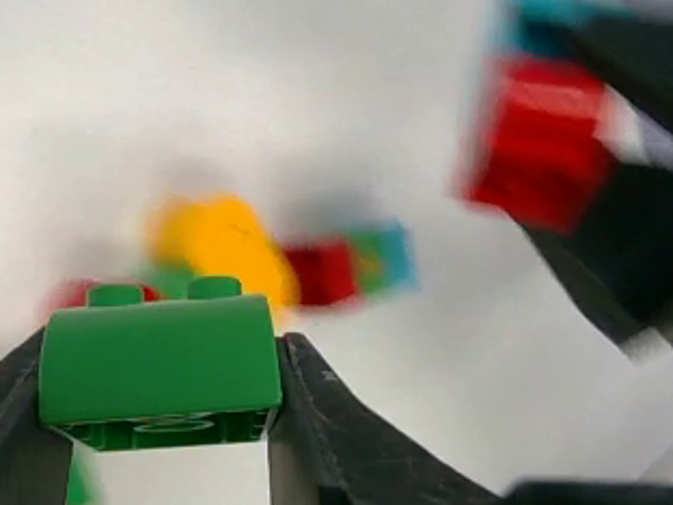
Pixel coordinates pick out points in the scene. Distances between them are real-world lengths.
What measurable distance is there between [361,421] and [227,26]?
1.012ft

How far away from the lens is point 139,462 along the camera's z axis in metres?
0.338

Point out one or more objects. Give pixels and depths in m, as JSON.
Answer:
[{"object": "green brick", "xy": [160, 359], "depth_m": 0.109}]

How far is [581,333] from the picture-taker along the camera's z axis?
1.944 feet

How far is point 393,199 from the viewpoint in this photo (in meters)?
0.458

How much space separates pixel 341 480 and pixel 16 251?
25.0 centimetres

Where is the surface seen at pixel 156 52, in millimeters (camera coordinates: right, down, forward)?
(-76, -85, 352)

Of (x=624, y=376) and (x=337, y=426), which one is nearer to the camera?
(x=337, y=426)

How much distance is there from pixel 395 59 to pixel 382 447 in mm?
391

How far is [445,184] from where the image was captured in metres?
0.491

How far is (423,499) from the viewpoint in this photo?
0.079 metres

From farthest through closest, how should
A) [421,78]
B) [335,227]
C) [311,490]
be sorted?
[421,78] → [335,227] → [311,490]

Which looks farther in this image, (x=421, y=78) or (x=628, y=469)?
(x=628, y=469)

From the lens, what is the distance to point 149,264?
340mm

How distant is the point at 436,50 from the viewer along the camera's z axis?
49.0cm

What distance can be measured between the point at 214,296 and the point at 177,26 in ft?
0.848

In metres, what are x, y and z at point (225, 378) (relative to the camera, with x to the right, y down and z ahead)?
(-0.014, 0.016, 0.109)

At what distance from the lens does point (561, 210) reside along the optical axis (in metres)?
0.260
